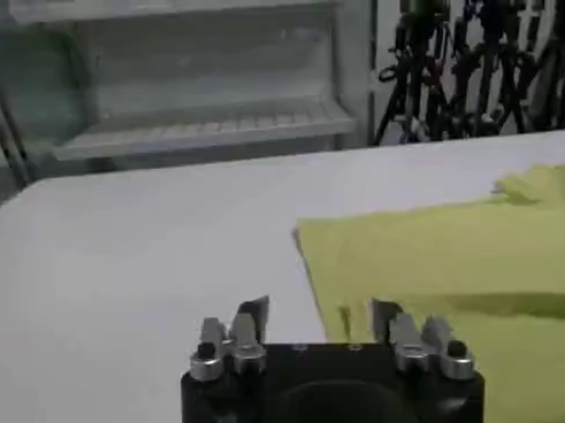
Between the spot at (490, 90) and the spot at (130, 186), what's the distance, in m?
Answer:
1.383m
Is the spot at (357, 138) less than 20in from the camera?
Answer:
no
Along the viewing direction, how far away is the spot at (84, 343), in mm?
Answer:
327mm
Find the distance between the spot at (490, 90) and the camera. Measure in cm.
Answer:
142.9cm
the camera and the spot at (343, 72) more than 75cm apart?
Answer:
yes
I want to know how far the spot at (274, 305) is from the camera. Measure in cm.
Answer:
35.2cm
